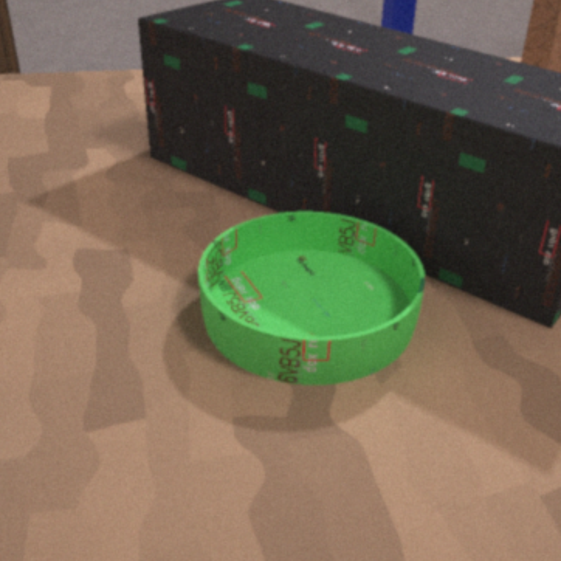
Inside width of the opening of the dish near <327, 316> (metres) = 0.086
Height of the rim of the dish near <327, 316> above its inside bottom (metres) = 0.019
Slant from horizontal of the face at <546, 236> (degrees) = 90
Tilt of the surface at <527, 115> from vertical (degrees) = 90
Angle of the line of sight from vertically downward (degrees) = 55
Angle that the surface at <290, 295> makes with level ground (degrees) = 0
